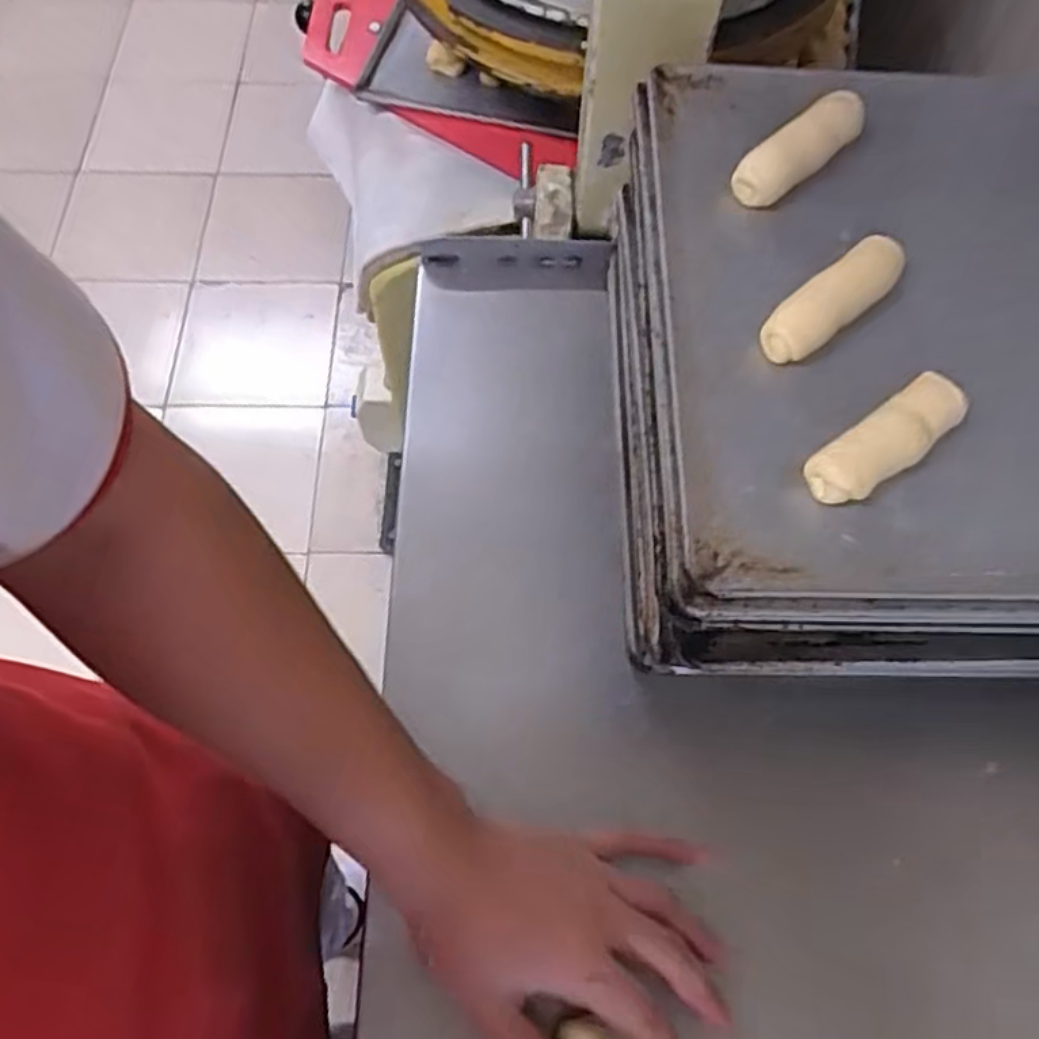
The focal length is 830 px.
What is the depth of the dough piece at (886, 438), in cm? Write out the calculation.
Edge pixels: (813, 498), (960, 387)
True size ≈ 8.7 cm
Size in pixels = sqrt((960 - 813)^2 + (498 - 387)^2) = 184 px
Distance from the camera = focal length * true size / size in pixels = 830 * 8.7 / 184 = 39.2 cm
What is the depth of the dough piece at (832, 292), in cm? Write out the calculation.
Edge pixels: (763, 355), (901, 245)
True size ≈ 9.0 cm
Size in pixels = sqrt((901 - 763)^2 + (355 - 245)^2) = 176 px
Distance from the camera = focal length * true size / size in pixels = 830 * 9.0 / 176 = 42.4 cm
